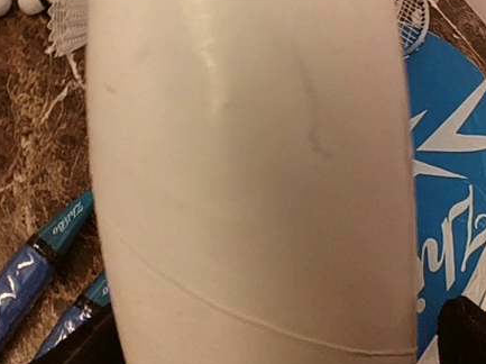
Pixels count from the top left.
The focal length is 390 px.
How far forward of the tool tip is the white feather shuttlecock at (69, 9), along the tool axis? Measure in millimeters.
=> 207 mm
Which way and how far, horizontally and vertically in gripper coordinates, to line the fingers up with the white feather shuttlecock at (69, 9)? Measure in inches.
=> left: 6.8 in, up: 2.4 in
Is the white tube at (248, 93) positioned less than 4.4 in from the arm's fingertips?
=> yes
